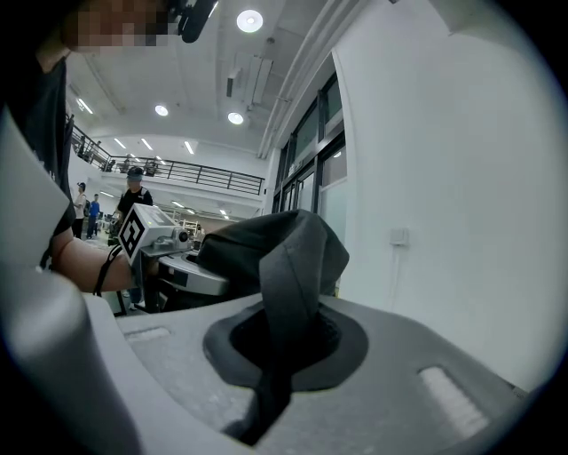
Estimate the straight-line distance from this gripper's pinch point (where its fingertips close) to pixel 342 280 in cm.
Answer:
93.5

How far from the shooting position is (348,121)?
39.87 inches

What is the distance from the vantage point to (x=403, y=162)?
561 millimetres

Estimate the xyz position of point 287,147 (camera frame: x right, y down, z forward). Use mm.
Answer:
(60, -2776, 4463)

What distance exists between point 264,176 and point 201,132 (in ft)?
11.38

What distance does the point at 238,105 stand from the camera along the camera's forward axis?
145.33 inches

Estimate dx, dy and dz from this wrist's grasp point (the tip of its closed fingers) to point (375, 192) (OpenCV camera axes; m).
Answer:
(0.573, -0.251, 0.631)

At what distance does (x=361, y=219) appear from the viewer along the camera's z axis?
820 millimetres

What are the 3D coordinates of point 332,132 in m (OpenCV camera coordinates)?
(0.673, -1.308, 1.655)

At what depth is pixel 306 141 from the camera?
3.07m

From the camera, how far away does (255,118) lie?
4197 mm

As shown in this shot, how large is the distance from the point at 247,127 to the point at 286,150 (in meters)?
1.95

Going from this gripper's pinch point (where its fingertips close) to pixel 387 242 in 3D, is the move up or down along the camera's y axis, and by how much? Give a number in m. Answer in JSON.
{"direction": "down", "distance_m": 0.046}

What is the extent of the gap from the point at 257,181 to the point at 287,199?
2.61 meters

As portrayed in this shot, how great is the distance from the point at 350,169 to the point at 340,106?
2101mm

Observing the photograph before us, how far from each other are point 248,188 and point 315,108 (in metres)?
3.66

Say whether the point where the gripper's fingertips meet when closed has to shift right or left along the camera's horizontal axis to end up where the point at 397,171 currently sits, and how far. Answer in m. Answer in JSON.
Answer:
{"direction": "right", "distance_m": 0.639}

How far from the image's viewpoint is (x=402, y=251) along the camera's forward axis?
0.54m

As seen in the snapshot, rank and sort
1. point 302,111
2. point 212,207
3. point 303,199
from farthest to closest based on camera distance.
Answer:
1. point 212,207
2. point 302,111
3. point 303,199

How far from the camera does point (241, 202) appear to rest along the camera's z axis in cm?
520.9

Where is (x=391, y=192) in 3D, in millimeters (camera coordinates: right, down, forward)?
(600, -178, 632)

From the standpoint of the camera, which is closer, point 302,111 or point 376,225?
point 376,225

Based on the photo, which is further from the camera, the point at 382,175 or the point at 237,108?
the point at 237,108

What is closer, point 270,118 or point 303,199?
point 303,199

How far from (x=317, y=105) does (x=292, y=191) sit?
85.72 inches

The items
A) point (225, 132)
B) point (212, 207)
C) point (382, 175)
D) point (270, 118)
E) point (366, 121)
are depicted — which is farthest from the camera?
point (212, 207)

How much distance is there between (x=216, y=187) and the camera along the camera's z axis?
4.80m
